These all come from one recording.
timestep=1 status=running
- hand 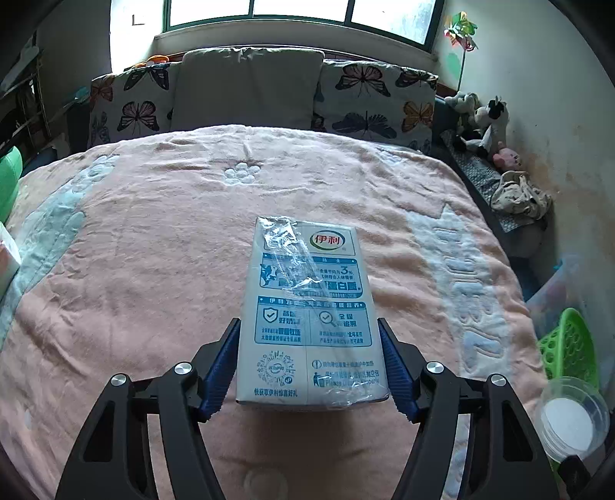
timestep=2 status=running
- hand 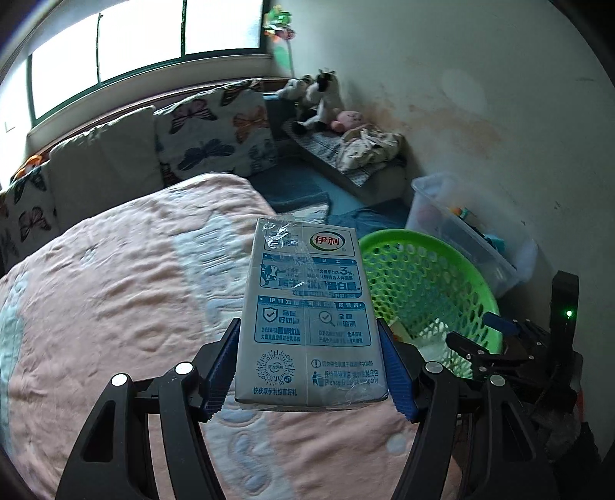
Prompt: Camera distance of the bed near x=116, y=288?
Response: 25.2 cm

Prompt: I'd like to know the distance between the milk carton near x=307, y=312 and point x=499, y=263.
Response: 61.5 cm

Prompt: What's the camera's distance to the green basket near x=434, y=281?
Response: 39.5 cm

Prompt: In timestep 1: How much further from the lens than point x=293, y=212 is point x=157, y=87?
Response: 41.3 cm

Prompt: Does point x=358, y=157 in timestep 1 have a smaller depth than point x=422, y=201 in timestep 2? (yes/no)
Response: yes

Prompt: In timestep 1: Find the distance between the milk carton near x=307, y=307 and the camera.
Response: 11.1 cm

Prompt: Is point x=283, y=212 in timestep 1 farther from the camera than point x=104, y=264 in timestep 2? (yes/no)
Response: no

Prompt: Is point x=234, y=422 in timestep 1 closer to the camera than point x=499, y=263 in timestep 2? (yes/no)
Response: yes

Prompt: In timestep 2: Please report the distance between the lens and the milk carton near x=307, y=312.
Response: 10.7 cm

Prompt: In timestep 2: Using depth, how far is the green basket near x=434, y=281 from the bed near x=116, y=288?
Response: 52.7 cm

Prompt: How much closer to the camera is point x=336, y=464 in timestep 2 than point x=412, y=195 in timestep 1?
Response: 10.8 cm

